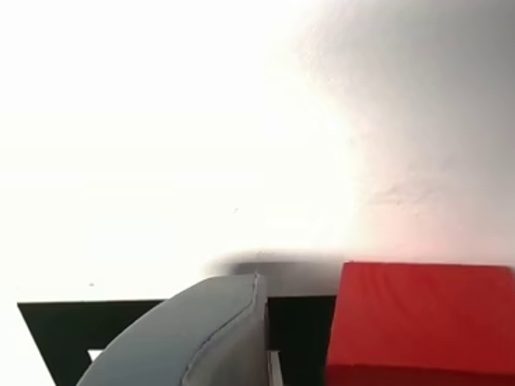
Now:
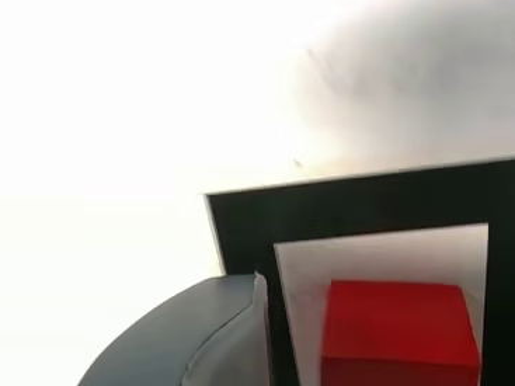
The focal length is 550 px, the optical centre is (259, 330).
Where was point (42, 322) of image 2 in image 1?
out of view
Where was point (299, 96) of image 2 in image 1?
[80, 228]
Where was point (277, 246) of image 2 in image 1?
[89, 351]
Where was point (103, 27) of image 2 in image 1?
out of view
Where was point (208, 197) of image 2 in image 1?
[18, 305]
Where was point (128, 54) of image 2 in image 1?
out of view
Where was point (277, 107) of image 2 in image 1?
[62, 236]
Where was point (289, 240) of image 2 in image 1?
[99, 348]
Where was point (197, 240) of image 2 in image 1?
[17, 340]
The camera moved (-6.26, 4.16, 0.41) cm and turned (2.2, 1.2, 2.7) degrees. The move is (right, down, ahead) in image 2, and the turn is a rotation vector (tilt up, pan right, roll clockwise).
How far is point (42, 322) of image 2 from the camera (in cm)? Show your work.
In image 1: out of view, so can't triangulate
Estimated depth ≈ 19.9 cm
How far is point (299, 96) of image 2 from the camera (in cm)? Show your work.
In image 1: (80, 228)
Lens distortion: small
Without the rotation = (80, 228) rotated by (-2.2, -1.2, -2.7) degrees = (64, 258)
Parallax in x = 64 − 299 = -235 px
Pixels from centre = 64 − 259 = -195 px
Depth = (focal length × move right − pixels from centre × move ahead) / parallax = (550 × (-6.26) − (-195) × 0.41) / (-235) = (-3443 − (-79.95)) / (-235) = -3363.05 / (-235) = 14.3 cm
